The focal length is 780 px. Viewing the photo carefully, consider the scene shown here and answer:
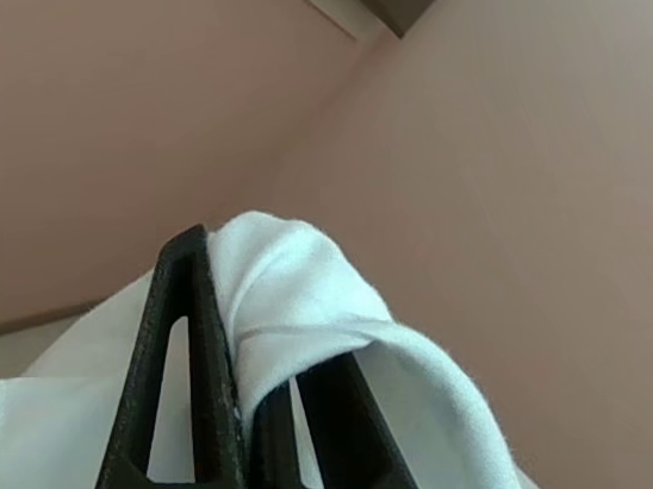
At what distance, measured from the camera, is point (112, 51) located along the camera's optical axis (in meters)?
1.25

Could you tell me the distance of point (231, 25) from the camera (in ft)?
5.05

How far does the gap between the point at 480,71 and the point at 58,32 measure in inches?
57.09

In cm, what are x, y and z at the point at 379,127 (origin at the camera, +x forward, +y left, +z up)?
(239.0, -13.9, 34.3)

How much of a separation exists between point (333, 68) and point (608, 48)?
2.272 ft

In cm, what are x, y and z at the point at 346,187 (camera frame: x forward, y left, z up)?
(243.0, -4.4, 17.3)

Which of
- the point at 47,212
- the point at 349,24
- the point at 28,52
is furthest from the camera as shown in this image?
the point at 349,24

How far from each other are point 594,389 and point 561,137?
0.70m

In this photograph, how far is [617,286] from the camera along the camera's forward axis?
89.69 inches

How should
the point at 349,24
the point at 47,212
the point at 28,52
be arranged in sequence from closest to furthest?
the point at 28,52
the point at 47,212
the point at 349,24

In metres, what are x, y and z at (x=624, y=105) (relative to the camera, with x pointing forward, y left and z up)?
(2.213, -0.740, 0.354)

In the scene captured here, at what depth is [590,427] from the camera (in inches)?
91.79

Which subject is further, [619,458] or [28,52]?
[619,458]

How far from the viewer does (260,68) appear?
180.3 centimetres

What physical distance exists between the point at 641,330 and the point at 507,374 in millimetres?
359

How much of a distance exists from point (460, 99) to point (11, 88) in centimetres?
148.3

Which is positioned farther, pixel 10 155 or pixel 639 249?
pixel 639 249

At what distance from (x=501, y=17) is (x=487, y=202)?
50.2cm

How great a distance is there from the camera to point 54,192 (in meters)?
1.42

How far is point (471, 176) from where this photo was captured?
234.2 cm

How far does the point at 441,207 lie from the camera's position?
7.766 feet

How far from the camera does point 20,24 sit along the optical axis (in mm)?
1022
